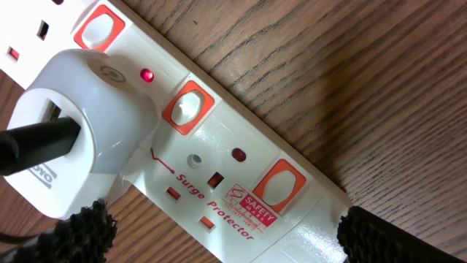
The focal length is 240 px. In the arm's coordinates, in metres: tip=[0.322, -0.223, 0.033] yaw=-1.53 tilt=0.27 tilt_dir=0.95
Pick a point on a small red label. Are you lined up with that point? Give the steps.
Small red label: pixel (252, 204)
Spot straight below the gripper: (238, 198)
Gap right in the image ~ 0.007 m
Gap up in the image ~ -0.002 m
Image right, in the arm's axes = (cos(yaw), sin(yaw)) = (cos(-1.53), sin(-1.53)) = (0.041, -0.999)
Image up, in the arm's axes = (-sin(yaw), cos(yaw)) = (0.999, 0.041)
Move = gap right * image right + gap up * image up = 0.007 * (0.041, -0.999) + (-0.002) * (0.999, 0.041) = (-0.002, -0.007) m
New position = tip + move = (0.322, -0.223) + (-0.002, -0.007) = (0.320, -0.230) m
Length of the move = sqrt((-0.002)**2 + (-0.007)**2) = 0.007 m
Lined up (within 0.02 m)? 0.007 < 0.02, so yes
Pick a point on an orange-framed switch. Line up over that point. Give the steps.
Orange-framed switch: pixel (192, 102)
Spot straight below the gripper: (238, 198)
Gap right in the image ~ -0.022 m
Gap up in the image ~ 0.042 m
Image right, in the arm's axes = (cos(yaw), sin(yaw)) = (cos(-1.53), sin(-1.53)) = (0.041, -0.999)
Image up, in the arm's axes = (-sin(yaw), cos(yaw)) = (0.999, 0.041)
Move = gap right * image right + gap up * image up = -0.022 * (0.041, -0.999) + 0.042 * (0.999, 0.041) = (0.041, 0.024) m
New position = tip + move = (0.322, -0.223) + (0.041, 0.024) = (0.363, -0.199) m
Length of the move = sqrt(0.041**2 + 0.024**2) = 0.048 m
Lined up before moving (within 0.02 m)? 0.048 >= 0.02, so no
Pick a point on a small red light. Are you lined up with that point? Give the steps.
Small red light: pixel (147, 74)
Spot straight below the gripper: (238, 198)
Gap right in the image ~ -0.043 m
Gap up in the image ~ 0.055 m
Image right, in the arm's axes = (cos(yaw), sin(yaw)) = (cos(-1.53), sin(-1.53)) = (0.041, -0.999)
Image up, in the arm's axes = (-sin(yaw), cos(yaw)) = (0.999, 0.041)
Move = gap right * image right + gap up * image up = -0.043 * (0.041, -0.999) + 0.055 * (0.999, 0.041) = (0.053, 0.045) m
New position = tip + move = (0.322, -0.223) + (0.053, 0.045) = (0.375, -0.178) m
Length of the move = sqrt(0.053**2 + 0.045**2) = 0.070 m
Lined up (within 0.02 m)? 0.070 >= 0.02, so no
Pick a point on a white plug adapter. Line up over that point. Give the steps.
White plug adapter: pixel (80, 90)
Spot straight below the gripper: (238, 198)
Gap right in the image ~ -0.048 m
Gap up in the image ~ 0.051 m
Image right, in the arm's axes = (cos(yaw), sin(yaw)) = (cos(-1.53), sin(-1.53)) = (0.041, -0.999)
Image up, in the arm's axes = (-sin(yaw), cos(yaw)) = (0.999, 0.041)
Move = gap right * image right + gap up * image up = -0.048 * (0.041, -0.999) + 0.051 * (0.999, 0.041) = (0.049, 0.050) m
New position = tip + move = (0.322, -0.223) + (0.049, 0.050) = (0.371, -0.173) m
Length of the move = sqrt(0.049**2 + 0.050**2) = 0.070 m
Lined up before moving (within 0.02 m)? 0.070 >= 0.02, so no
